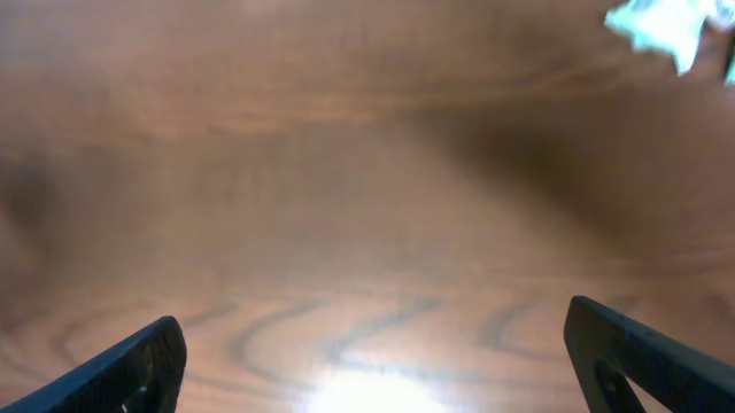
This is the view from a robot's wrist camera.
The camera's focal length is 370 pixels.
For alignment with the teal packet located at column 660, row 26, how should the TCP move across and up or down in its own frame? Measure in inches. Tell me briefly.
It's 9.8 inches to the right and 3.1 inches up.

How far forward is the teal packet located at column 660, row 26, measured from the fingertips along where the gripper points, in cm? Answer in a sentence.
To be level with the teal packet located at column 660, row 26, the gripper must still advance 27.8 centimetres.

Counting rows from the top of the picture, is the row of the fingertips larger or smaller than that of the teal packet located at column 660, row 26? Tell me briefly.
The row number is larger for the fingertips.

